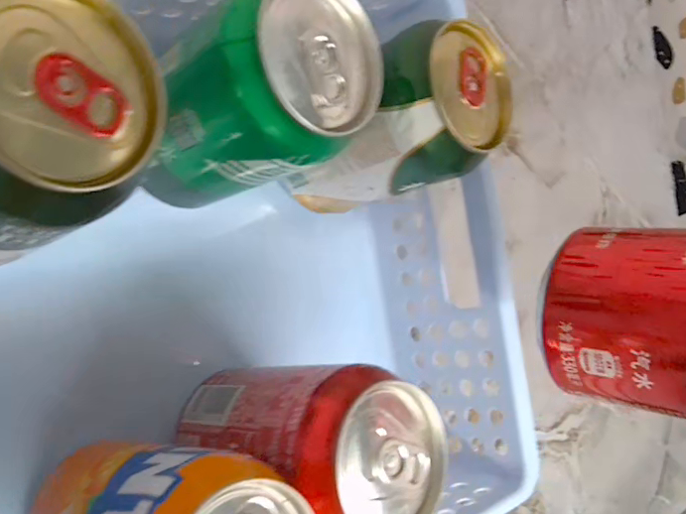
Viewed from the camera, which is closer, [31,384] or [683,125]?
[31,384]

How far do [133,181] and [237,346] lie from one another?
0.500 ft

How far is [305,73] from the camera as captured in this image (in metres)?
0.23

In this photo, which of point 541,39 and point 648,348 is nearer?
point 648,348

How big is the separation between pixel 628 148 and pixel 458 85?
0.40m

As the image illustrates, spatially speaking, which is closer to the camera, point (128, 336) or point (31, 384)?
point (31, 384)

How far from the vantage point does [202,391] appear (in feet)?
0.98

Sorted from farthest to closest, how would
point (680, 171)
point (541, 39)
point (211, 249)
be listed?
point (680, 171) → point (541, 39) → point (211, 249)

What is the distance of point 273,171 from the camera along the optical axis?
250mm

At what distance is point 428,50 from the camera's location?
10.74 inches

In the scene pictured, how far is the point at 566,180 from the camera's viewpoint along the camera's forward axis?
1.775 feet

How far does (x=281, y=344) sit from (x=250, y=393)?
74mm

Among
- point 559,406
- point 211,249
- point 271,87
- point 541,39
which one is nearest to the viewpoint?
point 271,87

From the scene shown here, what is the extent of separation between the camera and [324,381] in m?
0.24

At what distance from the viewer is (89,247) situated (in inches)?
11.20

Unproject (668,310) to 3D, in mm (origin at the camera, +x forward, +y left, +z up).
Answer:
(225, -110, -17)

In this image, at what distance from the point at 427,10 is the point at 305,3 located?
12.3 cm

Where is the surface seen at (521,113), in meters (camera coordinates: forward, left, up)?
(0.509, -0.136, 0.100)

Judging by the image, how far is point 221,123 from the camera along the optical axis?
23.7cm

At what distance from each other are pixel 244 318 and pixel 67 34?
0.575 feet

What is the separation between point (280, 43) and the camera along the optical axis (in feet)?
0.73

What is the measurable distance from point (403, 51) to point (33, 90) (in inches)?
6.10

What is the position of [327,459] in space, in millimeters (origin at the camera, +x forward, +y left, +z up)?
(221, 5, -64)
